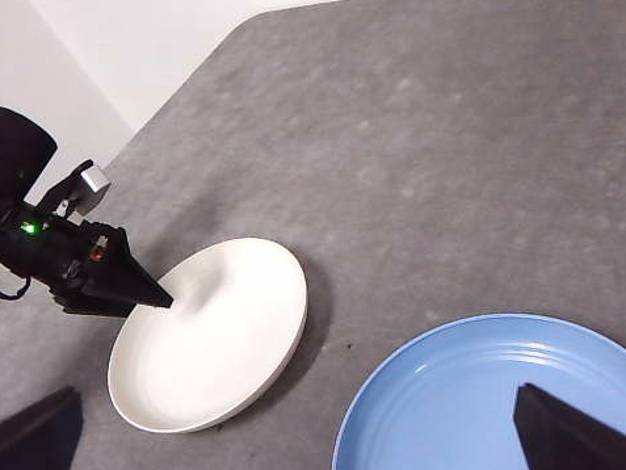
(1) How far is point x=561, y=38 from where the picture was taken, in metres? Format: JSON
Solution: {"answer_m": 0.609}
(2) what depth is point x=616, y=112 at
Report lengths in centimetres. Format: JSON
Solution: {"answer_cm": 50.8}
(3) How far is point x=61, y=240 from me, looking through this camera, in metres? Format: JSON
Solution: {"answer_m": 0.485}
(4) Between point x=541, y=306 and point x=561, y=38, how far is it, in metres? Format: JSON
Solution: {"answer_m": 0.324}
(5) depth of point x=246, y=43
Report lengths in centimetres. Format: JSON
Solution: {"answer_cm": 95.0}
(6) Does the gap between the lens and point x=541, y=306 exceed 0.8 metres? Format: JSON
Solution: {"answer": false}
